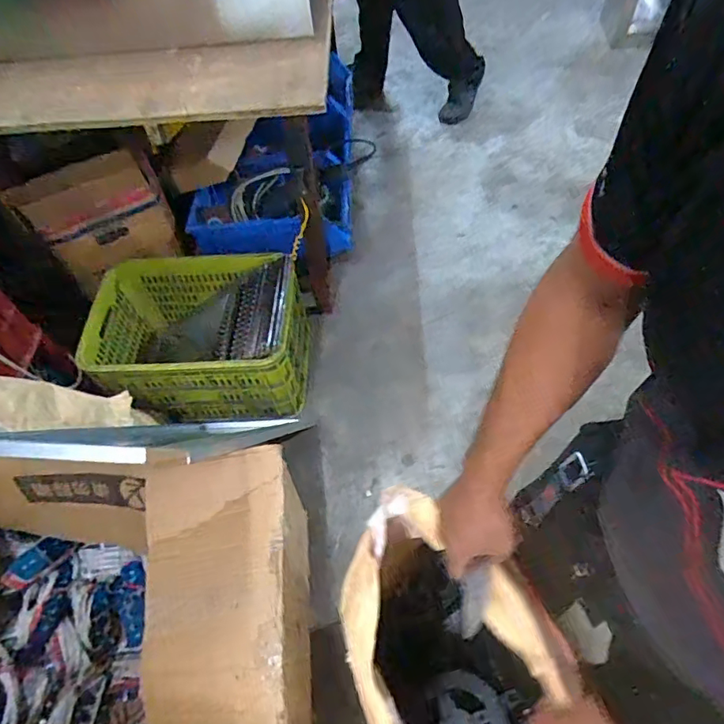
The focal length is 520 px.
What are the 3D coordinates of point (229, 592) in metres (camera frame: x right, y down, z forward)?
(-0.174, 0.303, 0.691)

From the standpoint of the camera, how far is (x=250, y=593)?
2.234ft

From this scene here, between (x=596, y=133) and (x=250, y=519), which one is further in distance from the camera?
(x=596, y=133)

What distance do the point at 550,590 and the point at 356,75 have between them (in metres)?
2.085

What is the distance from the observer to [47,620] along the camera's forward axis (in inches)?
34.84

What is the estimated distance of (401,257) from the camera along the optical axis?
168.2 centimetres

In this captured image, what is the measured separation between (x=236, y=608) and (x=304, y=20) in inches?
50.07

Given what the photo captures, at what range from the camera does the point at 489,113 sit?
2.181 m

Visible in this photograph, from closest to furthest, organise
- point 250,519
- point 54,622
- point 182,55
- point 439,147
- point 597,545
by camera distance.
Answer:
point 597,545, point 250,519, point 54,622, point 182,55, point 439,147

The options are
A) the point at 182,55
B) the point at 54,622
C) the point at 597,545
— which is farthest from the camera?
the point at 182,55

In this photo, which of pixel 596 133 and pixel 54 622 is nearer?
pixel 54 622

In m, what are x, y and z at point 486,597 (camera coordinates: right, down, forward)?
(0.135, 0.256, 0.571)

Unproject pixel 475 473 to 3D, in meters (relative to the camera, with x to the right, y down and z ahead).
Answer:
(0.121, 0.119, 0.561)

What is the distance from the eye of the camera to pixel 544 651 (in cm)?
53.7

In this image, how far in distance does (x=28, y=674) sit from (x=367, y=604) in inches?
25.06

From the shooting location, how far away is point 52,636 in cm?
88.3

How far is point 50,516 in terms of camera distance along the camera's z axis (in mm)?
840

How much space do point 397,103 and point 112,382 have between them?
1.802 m

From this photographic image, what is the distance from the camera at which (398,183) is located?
183.9cm

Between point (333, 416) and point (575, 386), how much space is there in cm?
98.4

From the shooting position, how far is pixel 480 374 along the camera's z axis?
4.806 feet

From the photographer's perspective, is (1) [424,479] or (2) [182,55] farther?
(1) [424,479]

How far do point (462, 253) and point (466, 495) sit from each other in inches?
51.32
